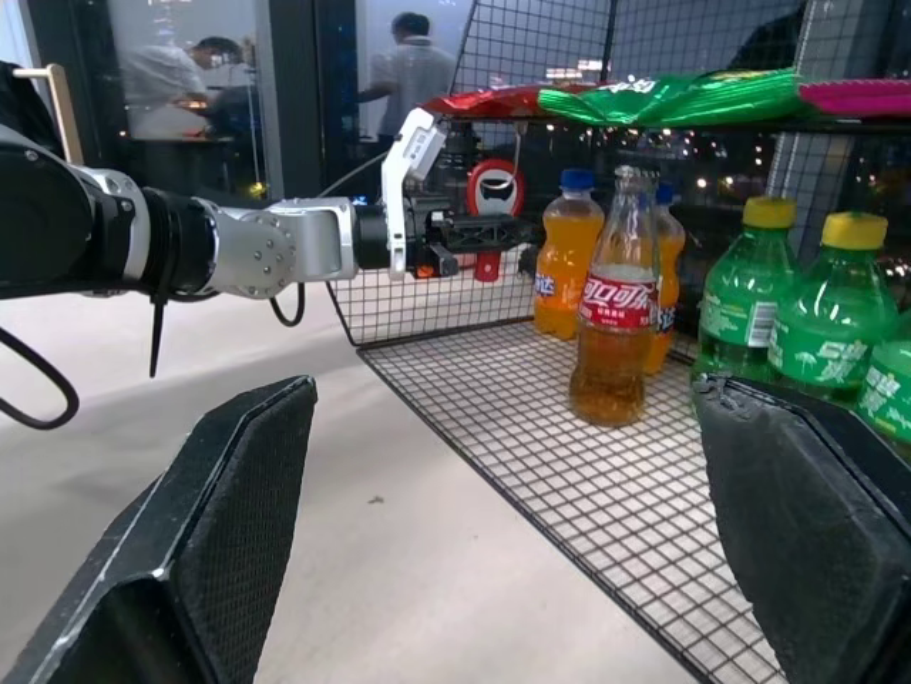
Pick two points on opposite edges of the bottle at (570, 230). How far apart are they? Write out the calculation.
Real size ≈ 15.4 cm
Endpoints: (544, 333), (586, 170)
Size in the image = sqrt((586 - 544)^2 + (333 - 170)^2) = 168 px
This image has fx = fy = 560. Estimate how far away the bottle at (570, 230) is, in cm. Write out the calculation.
Distance = focal length * real size / size in the image = 560 * 15.4 / 168 = 51.3 cm
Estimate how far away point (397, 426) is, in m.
0.388
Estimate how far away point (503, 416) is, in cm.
40.6
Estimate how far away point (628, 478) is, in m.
0.342
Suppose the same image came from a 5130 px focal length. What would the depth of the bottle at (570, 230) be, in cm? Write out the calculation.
Distance = focal length * real size / size in the image = 5130 * 15.4 / 168 = 470.2 cm
